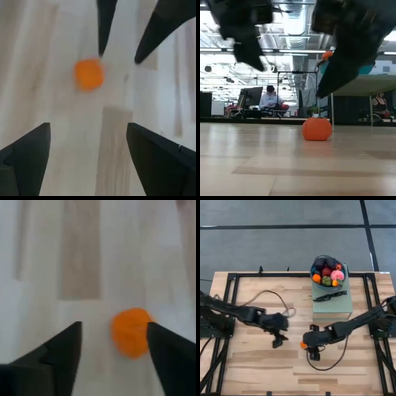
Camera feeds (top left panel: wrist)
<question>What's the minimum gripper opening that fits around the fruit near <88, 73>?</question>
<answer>38 mm</answer>
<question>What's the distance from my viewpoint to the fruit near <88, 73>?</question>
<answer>232 mm</answer>
